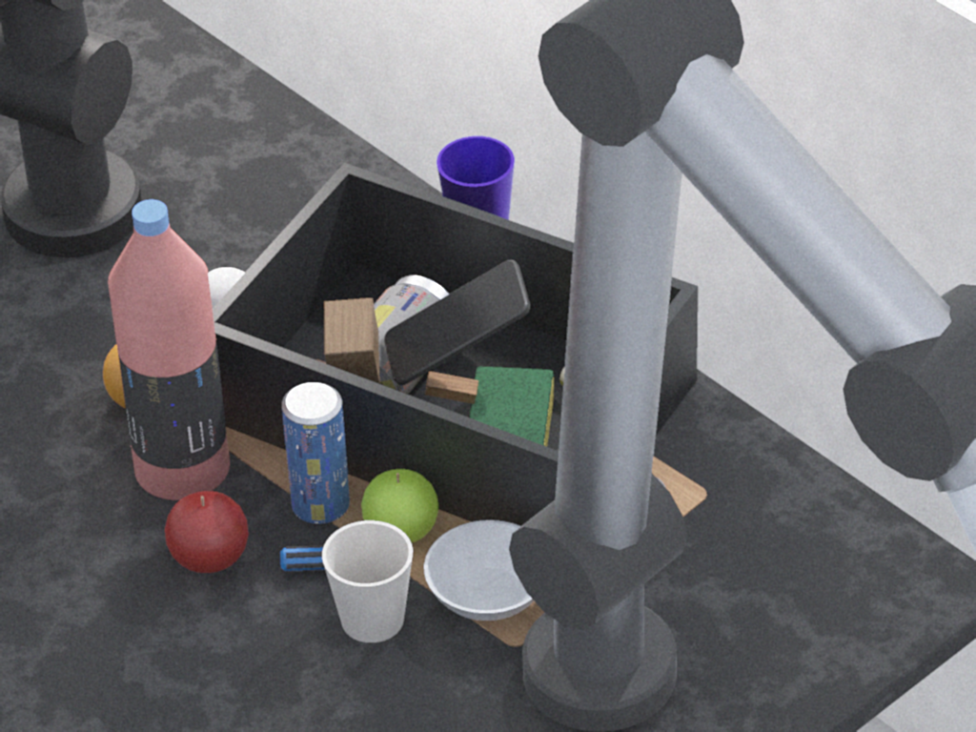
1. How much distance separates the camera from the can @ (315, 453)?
roughly 10.3 ft
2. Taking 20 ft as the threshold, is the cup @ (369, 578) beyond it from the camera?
no
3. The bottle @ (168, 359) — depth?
roughly 10.2 ft
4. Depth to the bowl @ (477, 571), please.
roughly 10.3 ft
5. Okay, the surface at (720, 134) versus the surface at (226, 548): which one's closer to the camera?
the surface at (720, 134)
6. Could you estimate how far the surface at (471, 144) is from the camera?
roughly 11.2 ft
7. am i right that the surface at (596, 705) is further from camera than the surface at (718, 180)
yes
